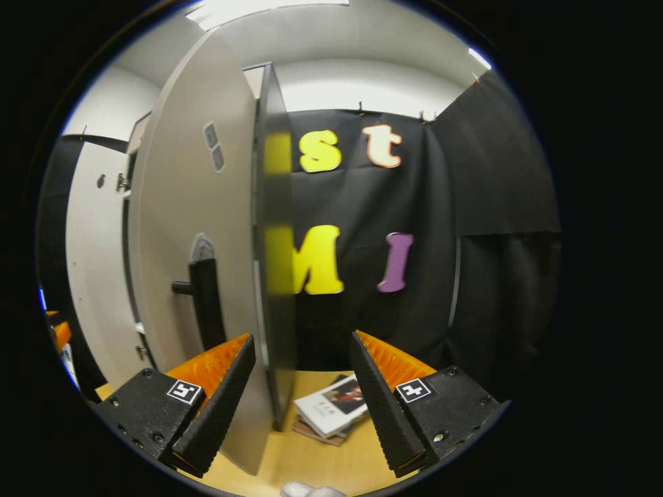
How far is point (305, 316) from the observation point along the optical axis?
893mm

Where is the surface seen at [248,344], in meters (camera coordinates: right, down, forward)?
(-0.056, 0.076, 0.123)

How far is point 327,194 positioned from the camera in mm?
902

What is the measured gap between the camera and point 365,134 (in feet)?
2.931

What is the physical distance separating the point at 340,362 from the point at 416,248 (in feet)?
2.429

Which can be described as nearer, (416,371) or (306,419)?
(416,371)

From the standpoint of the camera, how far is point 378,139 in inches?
35.15

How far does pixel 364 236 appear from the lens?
909mm

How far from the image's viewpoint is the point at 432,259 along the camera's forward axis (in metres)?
0.908

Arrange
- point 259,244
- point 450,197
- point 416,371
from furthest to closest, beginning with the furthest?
point 450,197 > point 259,244 > point 416,371

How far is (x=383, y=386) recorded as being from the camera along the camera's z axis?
77mm

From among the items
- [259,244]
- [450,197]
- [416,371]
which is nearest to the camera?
[416,371]

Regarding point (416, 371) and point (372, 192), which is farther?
point (372, 192)

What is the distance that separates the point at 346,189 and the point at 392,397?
921mm

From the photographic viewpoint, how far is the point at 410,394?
0.203ft

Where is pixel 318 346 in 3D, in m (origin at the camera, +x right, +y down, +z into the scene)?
(-0.046, 0.535, 0.906)

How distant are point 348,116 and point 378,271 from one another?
93.5cm

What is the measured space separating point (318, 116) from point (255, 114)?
79.3 cm

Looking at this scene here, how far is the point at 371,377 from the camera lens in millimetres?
92

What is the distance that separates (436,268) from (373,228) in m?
0.375

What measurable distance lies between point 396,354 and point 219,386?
104mm

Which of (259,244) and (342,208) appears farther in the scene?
(342,208)

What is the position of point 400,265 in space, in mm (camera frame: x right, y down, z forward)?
(321, 81, 917)
